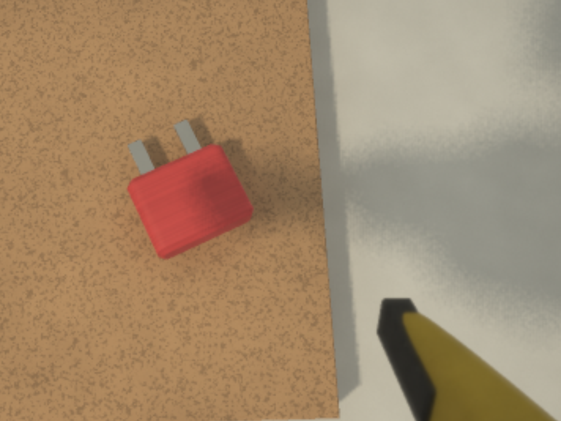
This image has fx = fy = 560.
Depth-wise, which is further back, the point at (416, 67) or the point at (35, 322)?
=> the point at (416, 67)
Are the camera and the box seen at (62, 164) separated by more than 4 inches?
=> yes
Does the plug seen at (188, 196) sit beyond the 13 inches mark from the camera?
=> no
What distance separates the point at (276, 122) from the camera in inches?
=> roughly 10.2 inches
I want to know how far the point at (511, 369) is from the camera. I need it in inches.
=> roughly 10.6 inches
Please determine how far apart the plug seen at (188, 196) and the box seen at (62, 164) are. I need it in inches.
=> roughly 2.5 inches
